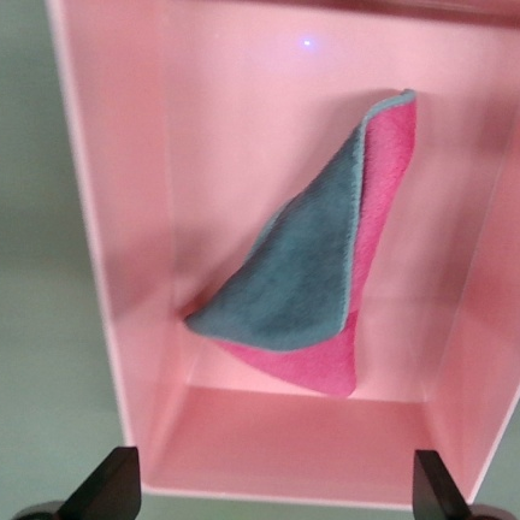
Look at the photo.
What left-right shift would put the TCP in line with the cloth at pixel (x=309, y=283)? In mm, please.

right by 11 millimetres

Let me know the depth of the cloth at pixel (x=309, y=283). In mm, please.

316 millimetres

